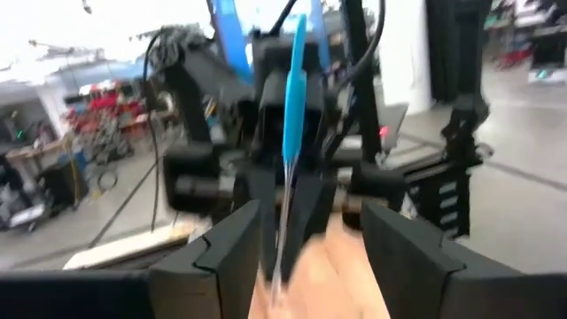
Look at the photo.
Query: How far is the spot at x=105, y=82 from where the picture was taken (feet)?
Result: Roughly 14.4 feet from the viewpoint.
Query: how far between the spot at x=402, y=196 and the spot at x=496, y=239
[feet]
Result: I get 5.9 feet.
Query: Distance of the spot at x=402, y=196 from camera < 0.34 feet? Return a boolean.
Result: False
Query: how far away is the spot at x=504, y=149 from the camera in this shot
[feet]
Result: That's 8.4 feet.
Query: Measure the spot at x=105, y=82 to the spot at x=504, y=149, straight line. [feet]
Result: The distance is about 17.1 feet.
